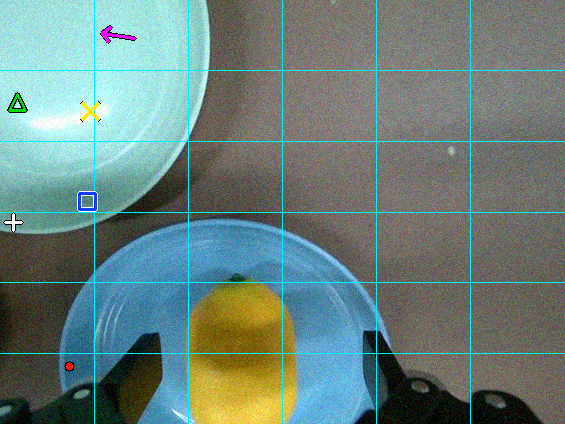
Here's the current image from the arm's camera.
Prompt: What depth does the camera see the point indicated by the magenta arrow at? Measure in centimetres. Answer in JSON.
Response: {"answer_cm": 18.8}

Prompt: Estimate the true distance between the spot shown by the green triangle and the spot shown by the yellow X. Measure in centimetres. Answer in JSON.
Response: {"answer_cm": 4.1}

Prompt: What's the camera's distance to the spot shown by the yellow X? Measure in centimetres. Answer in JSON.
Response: {"answer_cm": 19.8}

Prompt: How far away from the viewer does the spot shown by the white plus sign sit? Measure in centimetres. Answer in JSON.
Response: {"answer_cm": 18.4}

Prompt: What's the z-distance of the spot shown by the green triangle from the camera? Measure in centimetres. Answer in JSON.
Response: {"answer_cm": 19.5}

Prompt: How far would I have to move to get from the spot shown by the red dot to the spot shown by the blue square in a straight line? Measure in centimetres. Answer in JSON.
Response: {"answer_cm": 10.3}

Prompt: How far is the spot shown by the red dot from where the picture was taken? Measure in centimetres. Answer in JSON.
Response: {"answer_cm": 20.7}

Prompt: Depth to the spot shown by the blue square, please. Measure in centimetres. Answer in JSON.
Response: {"answer_cm": 19.3}

